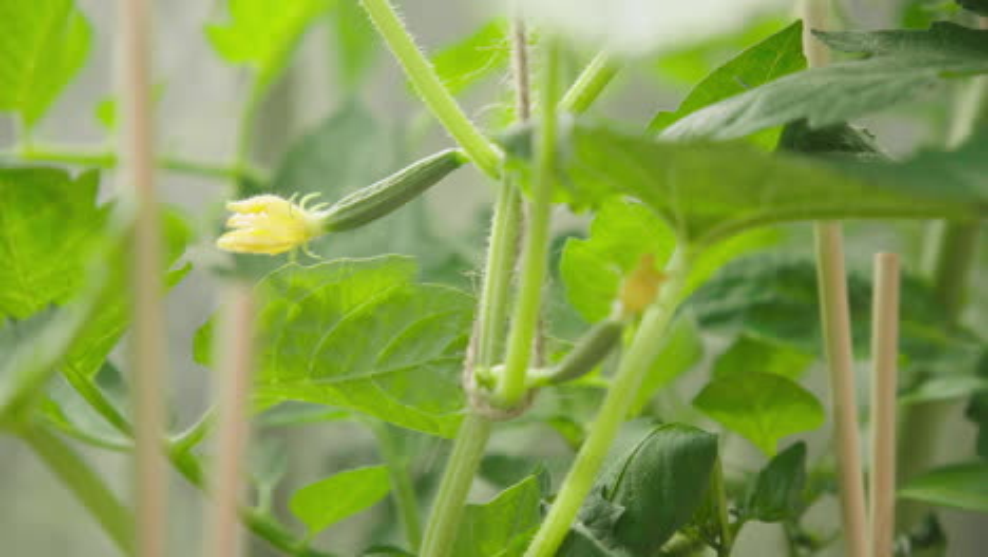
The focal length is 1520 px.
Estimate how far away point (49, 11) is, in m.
0.51
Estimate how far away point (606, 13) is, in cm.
33.5
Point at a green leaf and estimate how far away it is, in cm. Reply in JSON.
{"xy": [737, 186], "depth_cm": 35.2}
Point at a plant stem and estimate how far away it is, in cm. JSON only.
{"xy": [533, 245], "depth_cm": 37.5}
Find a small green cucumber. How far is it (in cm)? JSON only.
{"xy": [391, 193], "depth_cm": 43.0}
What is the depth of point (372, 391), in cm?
45.3
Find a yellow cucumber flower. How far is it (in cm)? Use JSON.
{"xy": [271, 224], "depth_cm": 43.4}
